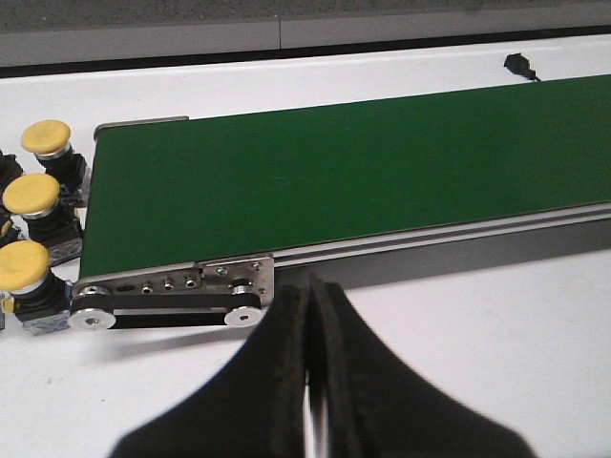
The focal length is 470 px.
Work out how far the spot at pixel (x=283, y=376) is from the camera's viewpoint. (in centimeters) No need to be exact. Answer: It's 8 cm away.
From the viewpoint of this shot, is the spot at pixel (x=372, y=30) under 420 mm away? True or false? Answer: false
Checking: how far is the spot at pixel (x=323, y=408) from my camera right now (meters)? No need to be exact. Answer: It's 0.09 m away.
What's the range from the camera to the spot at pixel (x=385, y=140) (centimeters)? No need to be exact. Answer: The spot at pixel (x=385, y=140) sits about 40 cm away.
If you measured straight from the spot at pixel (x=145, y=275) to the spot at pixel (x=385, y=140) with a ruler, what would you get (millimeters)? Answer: About 219 mm, straight-line.
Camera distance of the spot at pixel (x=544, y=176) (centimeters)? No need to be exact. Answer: Around 38 cm.
